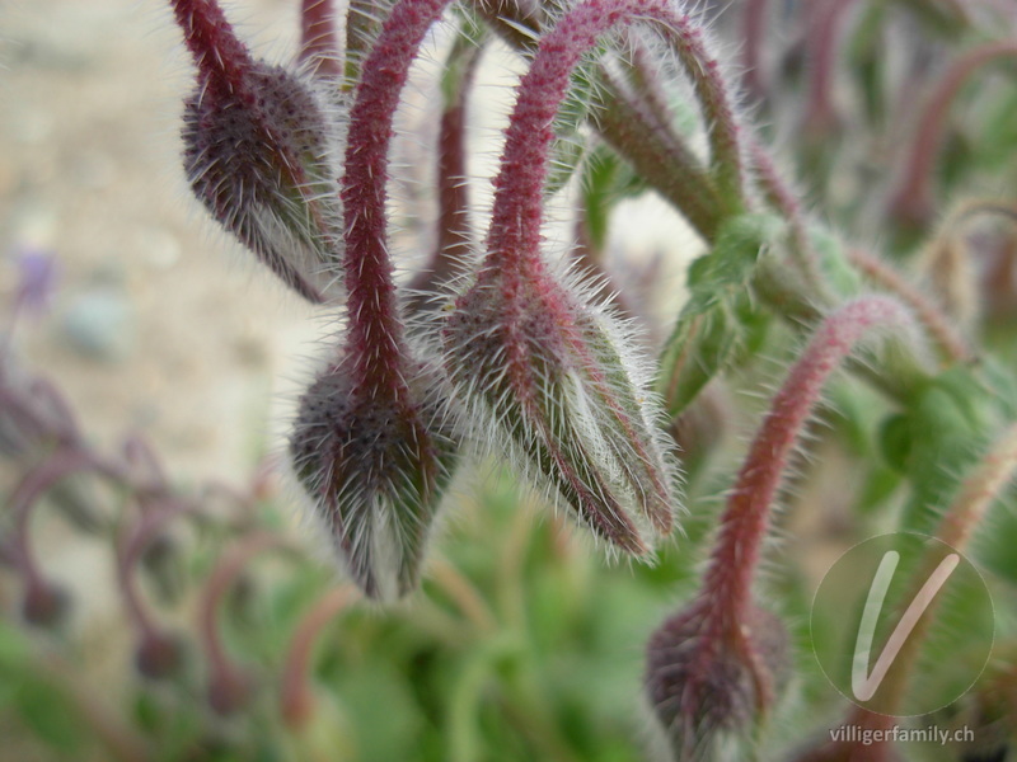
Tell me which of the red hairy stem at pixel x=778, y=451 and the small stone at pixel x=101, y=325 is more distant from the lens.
the small stone
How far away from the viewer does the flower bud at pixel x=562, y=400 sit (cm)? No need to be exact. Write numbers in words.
six centimetres
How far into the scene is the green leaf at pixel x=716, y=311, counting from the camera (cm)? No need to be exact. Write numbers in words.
eight centimetres
